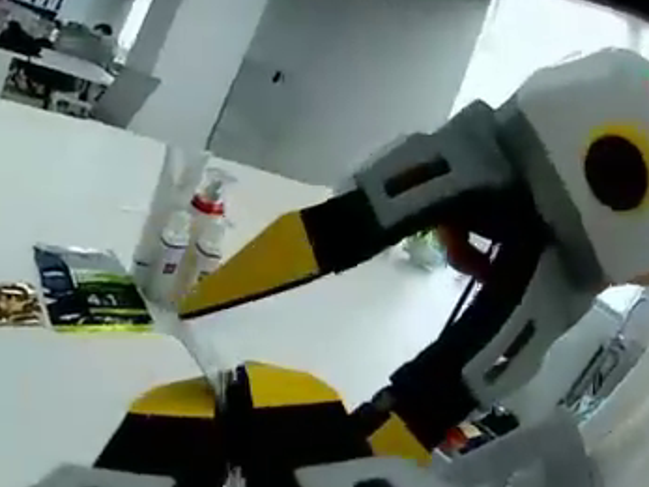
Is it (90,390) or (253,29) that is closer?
(90,390)

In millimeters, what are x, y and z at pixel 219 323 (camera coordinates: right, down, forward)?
(-127, 102, 476)

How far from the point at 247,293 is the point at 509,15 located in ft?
10.22

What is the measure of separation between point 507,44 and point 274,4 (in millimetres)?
2555

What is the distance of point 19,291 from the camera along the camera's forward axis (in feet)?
1.01

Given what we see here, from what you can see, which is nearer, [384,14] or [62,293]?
[62,293]

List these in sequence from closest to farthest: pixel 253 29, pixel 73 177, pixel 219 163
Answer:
pixel 73 177
pixel 219 163
pixel 253 29

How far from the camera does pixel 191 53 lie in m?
2.57

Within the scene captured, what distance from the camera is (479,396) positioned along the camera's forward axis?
0.12 meters

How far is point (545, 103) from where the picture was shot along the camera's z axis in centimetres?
10.4

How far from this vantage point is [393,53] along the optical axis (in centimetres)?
288.7

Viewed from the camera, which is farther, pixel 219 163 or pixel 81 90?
pixel 81 90

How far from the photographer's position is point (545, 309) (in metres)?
0.12

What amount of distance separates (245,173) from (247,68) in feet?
9.54

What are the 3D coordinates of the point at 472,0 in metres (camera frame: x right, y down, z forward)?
(1.264, -1.760, 2.494)

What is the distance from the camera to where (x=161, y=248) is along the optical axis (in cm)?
40.8

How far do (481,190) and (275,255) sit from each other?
72mm

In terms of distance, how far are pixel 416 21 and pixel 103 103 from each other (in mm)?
2439

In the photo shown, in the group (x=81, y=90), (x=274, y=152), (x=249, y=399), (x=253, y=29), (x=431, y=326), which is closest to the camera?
(x=249, y=399)

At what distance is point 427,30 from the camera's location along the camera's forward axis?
272.3 centimetres

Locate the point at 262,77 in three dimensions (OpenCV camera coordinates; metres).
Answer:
(-0.573, -1.636, 3.639)

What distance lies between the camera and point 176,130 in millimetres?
2830

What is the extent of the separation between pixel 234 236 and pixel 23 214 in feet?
1.34
